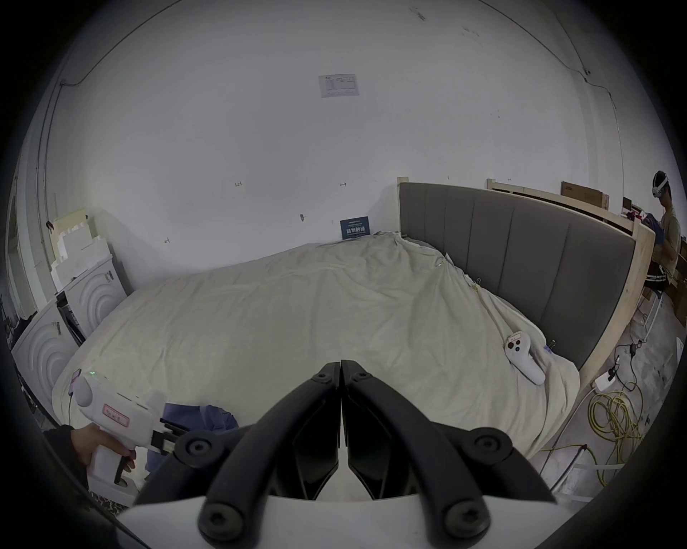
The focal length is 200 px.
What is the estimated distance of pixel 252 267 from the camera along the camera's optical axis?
100.6 centimetres

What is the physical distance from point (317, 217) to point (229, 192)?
1.837ft

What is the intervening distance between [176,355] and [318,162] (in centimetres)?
112.9

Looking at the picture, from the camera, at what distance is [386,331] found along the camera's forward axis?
47.6cm

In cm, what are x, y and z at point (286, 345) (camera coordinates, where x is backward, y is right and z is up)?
(-48.2, -14.6, -17.9)

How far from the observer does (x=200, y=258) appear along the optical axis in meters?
1.130

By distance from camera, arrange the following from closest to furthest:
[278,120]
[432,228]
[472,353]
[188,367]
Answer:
[472,353]
[188,367]
[432,228]
[278,120]

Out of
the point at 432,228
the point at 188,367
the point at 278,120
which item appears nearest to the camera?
the point at 188,367

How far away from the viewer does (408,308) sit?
528mm

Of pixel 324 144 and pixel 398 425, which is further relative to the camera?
pixel 324 144

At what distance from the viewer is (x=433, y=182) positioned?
3.876 ft

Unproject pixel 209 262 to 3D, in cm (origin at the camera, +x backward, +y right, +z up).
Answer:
(-115.4, -88.6, 8.2)

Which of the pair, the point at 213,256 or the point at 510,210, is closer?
the point at 510,210

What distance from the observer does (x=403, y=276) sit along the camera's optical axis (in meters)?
0.677

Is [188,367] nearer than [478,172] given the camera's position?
Yes

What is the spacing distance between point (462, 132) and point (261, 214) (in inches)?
58.09

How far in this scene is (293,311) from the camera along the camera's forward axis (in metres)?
0.604

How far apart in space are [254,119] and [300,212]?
0.642 m

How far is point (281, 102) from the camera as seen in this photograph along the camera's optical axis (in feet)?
2.759

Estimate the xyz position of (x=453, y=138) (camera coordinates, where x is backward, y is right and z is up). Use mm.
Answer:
(-1060, 755, 938)

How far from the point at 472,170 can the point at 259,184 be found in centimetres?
146.1

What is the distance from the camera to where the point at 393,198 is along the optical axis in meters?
1.199

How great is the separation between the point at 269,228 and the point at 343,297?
2.522 ft
